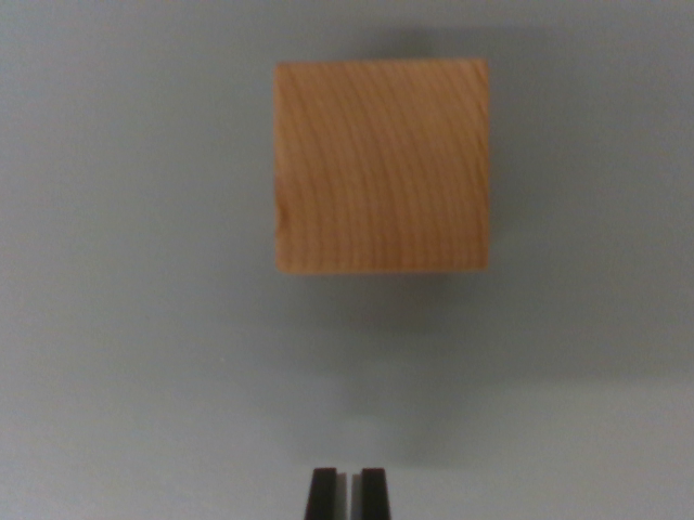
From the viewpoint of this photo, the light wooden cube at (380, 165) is 13.4cm away.
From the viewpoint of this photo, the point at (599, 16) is 17.9cm away.
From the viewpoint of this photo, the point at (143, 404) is 17.8cm away.
